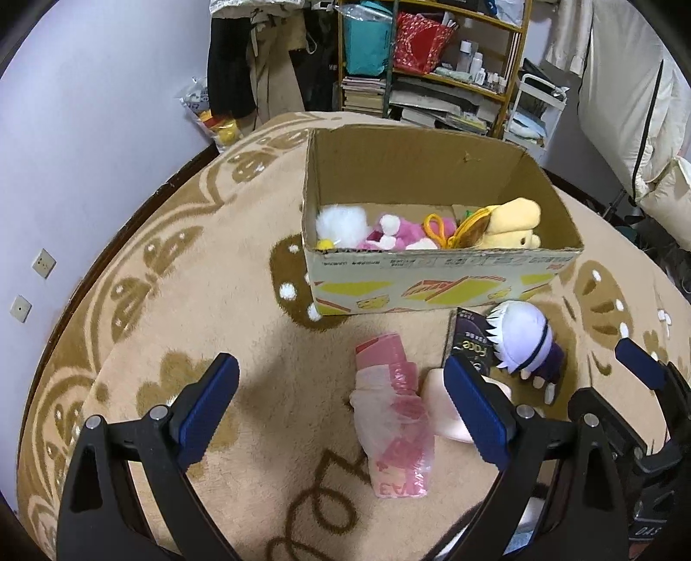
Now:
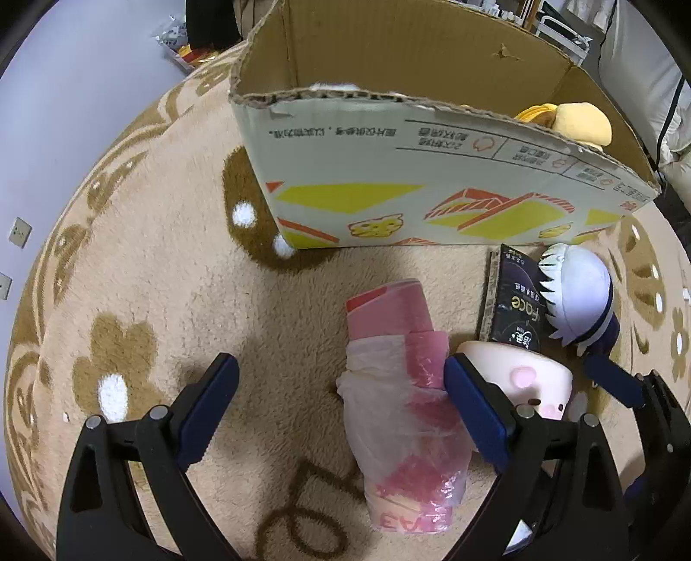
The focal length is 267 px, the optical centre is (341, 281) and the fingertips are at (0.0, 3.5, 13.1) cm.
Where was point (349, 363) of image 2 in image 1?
[357, 384]
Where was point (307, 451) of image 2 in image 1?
[329, 444]
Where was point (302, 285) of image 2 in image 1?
[326, 338]
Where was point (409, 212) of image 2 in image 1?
[392, 294]
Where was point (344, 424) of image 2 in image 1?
[354, 423]
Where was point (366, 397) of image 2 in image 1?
[367, 403]
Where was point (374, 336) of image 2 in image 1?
[372, 366]
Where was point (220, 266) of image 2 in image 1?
[273, 325]
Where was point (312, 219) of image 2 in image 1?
[335, 299]
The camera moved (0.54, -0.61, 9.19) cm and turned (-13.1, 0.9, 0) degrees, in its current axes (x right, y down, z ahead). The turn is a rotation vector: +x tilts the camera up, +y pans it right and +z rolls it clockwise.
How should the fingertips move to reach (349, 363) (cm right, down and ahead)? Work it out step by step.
Match in image 1: (357, 384)
Lens distortion: too large to triangulate
Depth by eye ≈ 13.0 cm
Right of the camera = (x - centre x) * depth / focal length = (349 - 341) * 13.0 / 267 = 0.4 cm
Down from the camera = (y - centre y) * depth / focal length = (363 - 281) * 13.0 / 267 = 4.0 cm
Offset = (right, down, depth) - fingertips = (0.4, 4.0, 13.0) - (0.0, 3.5, 13.1) = (0.4, 0.5, -0.1) cm
Between the fingers? yes
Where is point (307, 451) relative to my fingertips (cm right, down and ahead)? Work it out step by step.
Match in image 1: (329, 444)
Lens distortion: large, but it mostly cancels out here
Corrected for the turn = (329, 444) rotated by (13.1, -0.9, 0) degrees = (326, 369)
Disparity in y = 369 - 451 = -82 px
Pixels from centre = 369 - 281 = 88 px
Depth = (focal length * move down - pixels from centre * move ahead) / disparity = (267 * (-0.61) - 88 * 9.19) / (-82) = (-162.87 - 808.72) / (-82) = -971.59 / (-82) = 11.8 cm
Right of the camera ≈ -1.8 cm
Down from the camera ≈ 8.8 cm
Offset = (right, down, depth) - fingertips = (-1.8, 8.8, 11.8) - (0.0, 3.5, 13.1) = (-1.8, 5.3, -1.3) cm
Between the fingers? no
